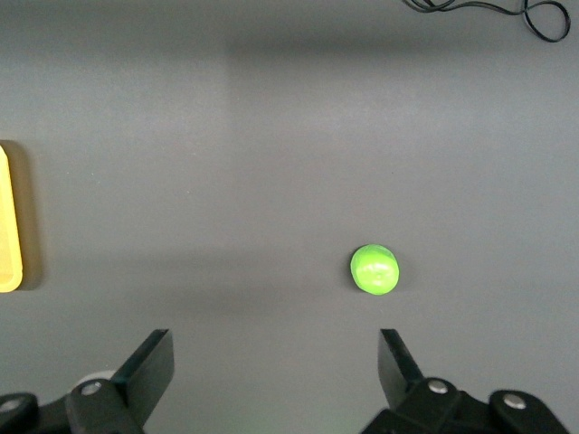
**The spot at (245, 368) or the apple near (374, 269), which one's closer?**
The apple near (374, 269)

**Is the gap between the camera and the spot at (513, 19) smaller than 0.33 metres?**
No

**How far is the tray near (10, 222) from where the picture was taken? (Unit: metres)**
0.583 metres

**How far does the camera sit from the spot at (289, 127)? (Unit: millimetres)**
565 millimetres

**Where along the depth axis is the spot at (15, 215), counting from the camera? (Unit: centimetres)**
59.0 centimetres

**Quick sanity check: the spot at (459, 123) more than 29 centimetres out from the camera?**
Yes

